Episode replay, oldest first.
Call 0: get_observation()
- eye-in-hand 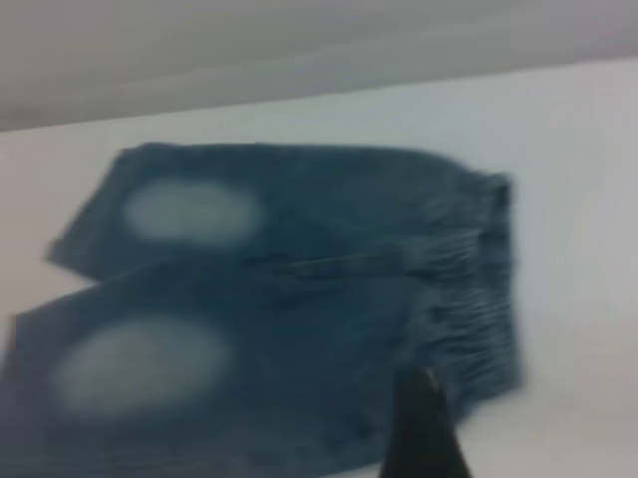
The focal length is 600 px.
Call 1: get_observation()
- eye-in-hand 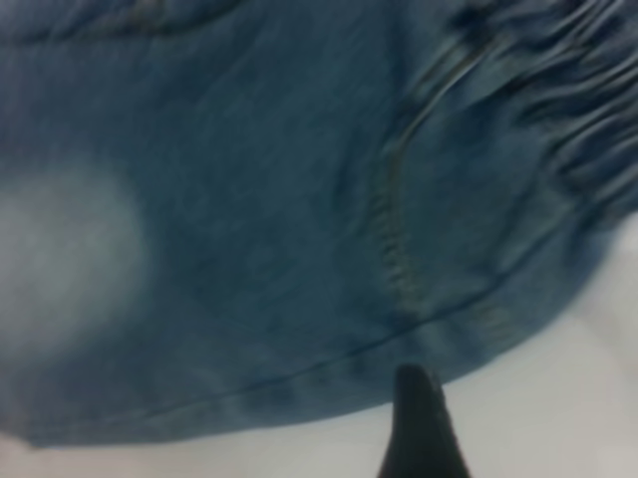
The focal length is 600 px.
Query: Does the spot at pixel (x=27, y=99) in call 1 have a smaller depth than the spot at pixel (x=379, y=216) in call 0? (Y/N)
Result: Y
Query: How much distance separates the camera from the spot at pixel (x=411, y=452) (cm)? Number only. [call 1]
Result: 9.2
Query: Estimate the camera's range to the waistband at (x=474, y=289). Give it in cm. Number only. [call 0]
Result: 50.3
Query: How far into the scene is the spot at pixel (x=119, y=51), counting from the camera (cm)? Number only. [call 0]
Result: 76.4
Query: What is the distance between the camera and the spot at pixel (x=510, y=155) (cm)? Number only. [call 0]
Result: 56.3
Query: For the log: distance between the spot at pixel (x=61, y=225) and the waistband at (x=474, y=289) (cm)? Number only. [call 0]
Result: 46.7
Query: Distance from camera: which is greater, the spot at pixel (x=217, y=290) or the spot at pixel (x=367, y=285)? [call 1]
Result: spot at pixel (x=217, y=290)
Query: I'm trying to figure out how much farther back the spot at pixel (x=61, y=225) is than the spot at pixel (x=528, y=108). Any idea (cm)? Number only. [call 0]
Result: 10.3
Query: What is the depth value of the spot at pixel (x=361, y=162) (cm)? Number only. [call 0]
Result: 62.2
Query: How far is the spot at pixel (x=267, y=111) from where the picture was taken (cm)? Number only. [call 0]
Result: 71.5
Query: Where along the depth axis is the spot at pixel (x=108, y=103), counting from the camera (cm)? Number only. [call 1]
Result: 31.9
